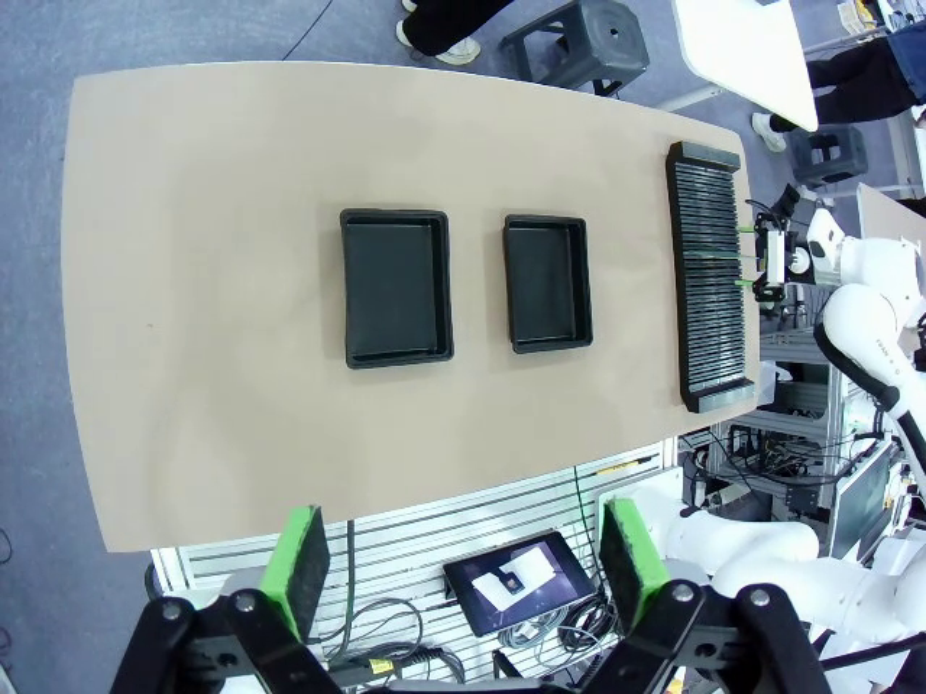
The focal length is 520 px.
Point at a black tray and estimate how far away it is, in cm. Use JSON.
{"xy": [397, 249], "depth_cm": 65.0}
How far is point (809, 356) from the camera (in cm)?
158.0
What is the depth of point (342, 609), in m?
0.786
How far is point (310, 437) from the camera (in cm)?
62.1
